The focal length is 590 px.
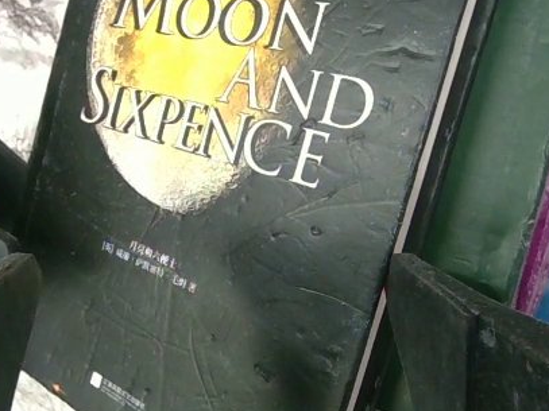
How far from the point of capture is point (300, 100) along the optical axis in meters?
0.162

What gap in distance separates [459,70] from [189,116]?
0.080m

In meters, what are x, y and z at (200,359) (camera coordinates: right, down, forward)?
(-0.022, 0.046, 0.174)

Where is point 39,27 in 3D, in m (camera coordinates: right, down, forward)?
(-0.177, -0.134, 0.425)

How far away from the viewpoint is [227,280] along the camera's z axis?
171 mm

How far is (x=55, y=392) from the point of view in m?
0.204

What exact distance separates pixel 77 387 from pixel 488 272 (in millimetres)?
139

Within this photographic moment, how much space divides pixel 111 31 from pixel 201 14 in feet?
0.128

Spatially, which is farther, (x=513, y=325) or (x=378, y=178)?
(x=378, y=178)

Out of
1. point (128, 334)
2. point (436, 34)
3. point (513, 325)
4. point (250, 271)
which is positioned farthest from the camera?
point (128, 334)

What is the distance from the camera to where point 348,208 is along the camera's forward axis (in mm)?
154

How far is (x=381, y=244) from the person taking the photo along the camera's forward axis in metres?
0.149

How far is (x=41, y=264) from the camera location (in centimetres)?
21.3

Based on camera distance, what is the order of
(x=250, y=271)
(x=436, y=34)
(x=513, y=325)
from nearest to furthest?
1. (x=513, y=325)
2. (x=436, y=34)
3. (x=250, y=271)

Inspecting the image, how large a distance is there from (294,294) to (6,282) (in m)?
0.074

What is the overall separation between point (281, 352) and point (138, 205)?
0.222 ft

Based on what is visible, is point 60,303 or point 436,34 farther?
point 60,303

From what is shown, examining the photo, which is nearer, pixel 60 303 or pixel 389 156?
pixel 389 156

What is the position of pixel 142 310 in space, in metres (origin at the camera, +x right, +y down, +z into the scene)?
(-0.043, 0.034, 0.186)

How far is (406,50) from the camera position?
148mm

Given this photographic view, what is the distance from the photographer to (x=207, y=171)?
0.580ft

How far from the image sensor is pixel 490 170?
0.498ft

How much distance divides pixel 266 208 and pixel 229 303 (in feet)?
0.099
